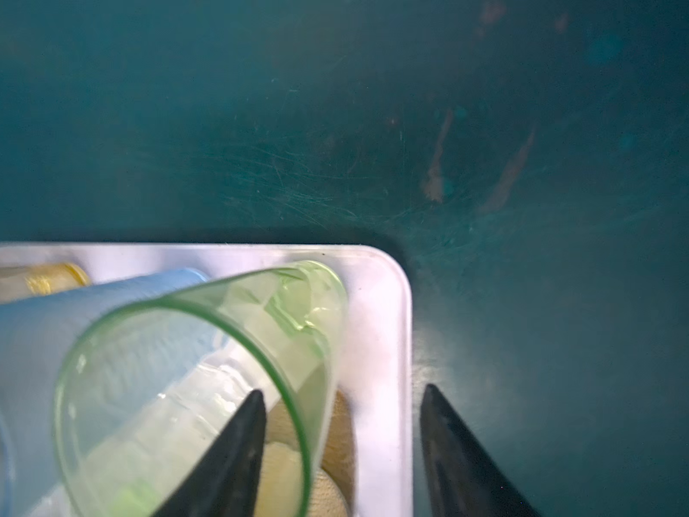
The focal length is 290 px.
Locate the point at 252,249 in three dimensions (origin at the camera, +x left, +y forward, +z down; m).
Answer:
(0.071, 0.221, -0.008)

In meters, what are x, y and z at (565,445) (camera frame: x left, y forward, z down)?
(-0.148, 0.208, 0.117)

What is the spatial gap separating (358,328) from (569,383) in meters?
0.142

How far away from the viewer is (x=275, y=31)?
20.0cm

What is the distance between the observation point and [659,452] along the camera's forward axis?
0.653 feet

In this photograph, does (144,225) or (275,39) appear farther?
(144,225)

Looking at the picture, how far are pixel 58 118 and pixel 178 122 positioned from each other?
120mm

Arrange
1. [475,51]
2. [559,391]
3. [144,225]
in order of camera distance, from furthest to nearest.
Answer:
[144,225] > [559,391] > [475,51]

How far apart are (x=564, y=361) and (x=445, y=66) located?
0.654 feet

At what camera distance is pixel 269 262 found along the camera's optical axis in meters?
0.221

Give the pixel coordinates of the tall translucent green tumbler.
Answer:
[189, 366]

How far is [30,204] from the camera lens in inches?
10.01

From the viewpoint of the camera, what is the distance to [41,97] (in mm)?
239

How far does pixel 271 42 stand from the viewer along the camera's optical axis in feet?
0.662

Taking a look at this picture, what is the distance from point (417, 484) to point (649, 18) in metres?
0.322

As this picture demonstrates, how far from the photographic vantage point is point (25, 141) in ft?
0.809

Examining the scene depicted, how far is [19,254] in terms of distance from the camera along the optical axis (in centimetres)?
25.8

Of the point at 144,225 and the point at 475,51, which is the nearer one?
the point at 475,51
